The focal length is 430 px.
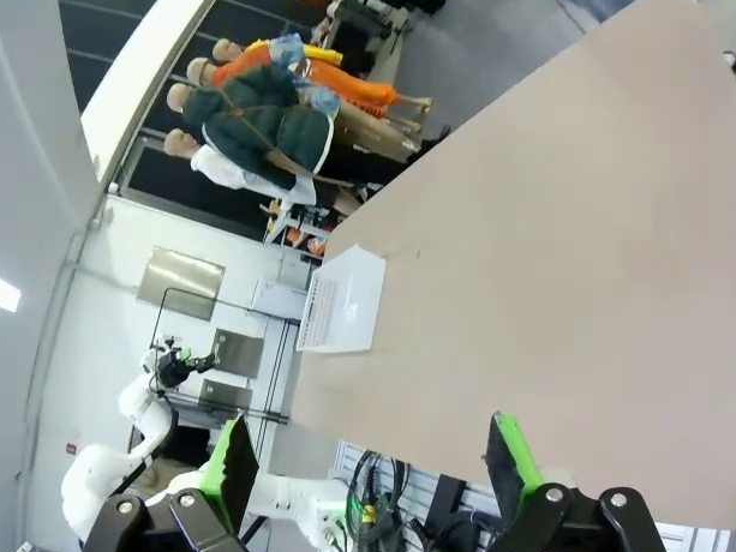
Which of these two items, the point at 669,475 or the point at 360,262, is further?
the point at 360,262

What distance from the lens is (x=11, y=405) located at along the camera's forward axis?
261.3 cm

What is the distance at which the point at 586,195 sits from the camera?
0.45 meters

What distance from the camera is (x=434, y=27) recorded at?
3.59m

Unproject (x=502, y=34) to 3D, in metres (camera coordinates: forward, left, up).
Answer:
(2.421, -0.859, 1.559)

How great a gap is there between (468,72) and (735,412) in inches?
114.46

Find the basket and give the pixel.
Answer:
(341,300)

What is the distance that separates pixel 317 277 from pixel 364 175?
1.38 m

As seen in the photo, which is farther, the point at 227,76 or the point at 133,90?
the point at 133,90

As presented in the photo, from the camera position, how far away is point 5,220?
205.2 centimetres

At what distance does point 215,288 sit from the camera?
4215 millimetres

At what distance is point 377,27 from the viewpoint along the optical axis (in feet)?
15.83

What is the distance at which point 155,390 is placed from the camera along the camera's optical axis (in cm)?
108.2

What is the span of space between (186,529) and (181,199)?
184.67 inches

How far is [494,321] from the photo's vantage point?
54.1 centimetres

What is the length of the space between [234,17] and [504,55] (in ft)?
13.35

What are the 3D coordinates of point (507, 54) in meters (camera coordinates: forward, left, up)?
(2.315, -0.835, 1.341)

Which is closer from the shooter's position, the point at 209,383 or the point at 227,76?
the point at 227,76
